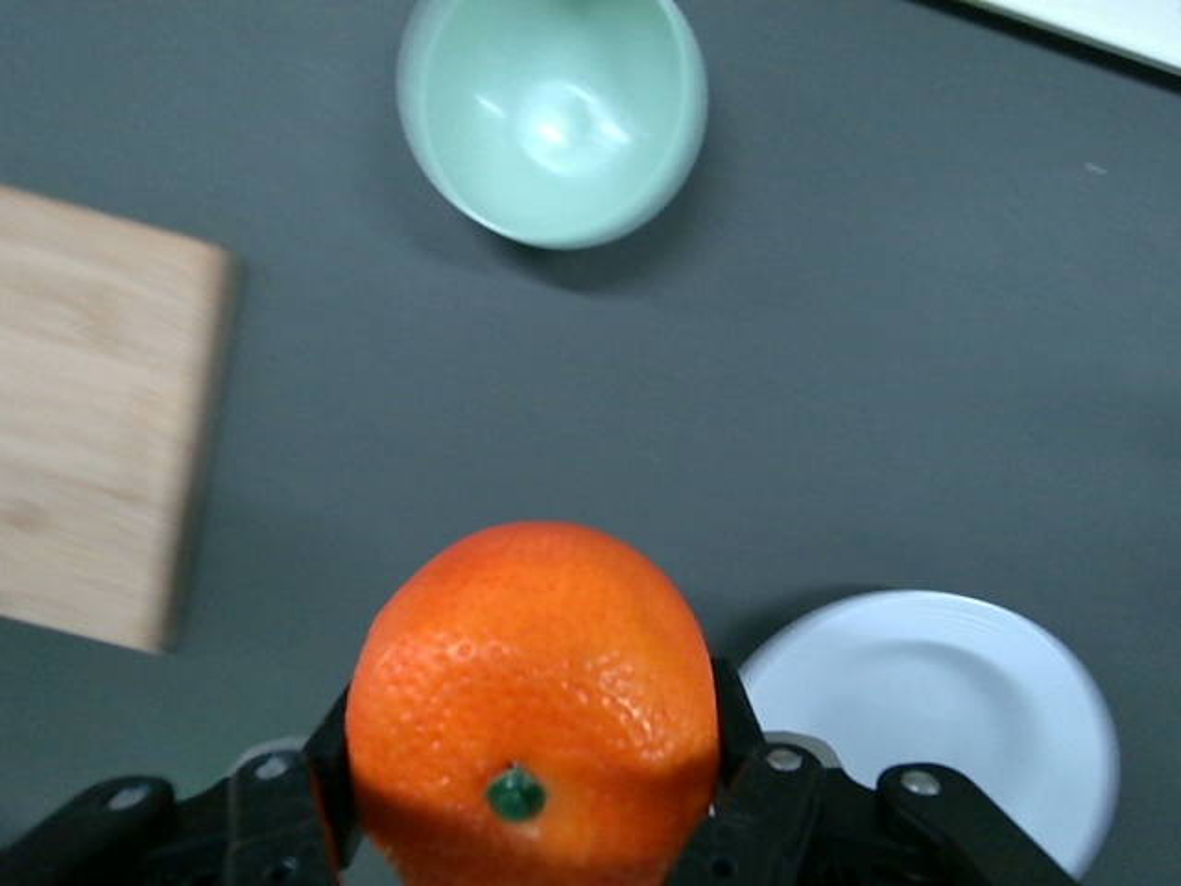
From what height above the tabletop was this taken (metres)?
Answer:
0.398 m
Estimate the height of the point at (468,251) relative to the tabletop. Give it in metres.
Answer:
0.000 m
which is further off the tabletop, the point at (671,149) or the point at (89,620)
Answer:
the point at (671,149)
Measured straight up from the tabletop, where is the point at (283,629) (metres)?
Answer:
0.000 m
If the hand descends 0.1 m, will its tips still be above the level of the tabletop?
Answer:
yep
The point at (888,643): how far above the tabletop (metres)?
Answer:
0.020 m
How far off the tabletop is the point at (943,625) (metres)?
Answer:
0.022 m
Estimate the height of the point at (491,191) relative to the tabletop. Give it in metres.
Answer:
0.029 m
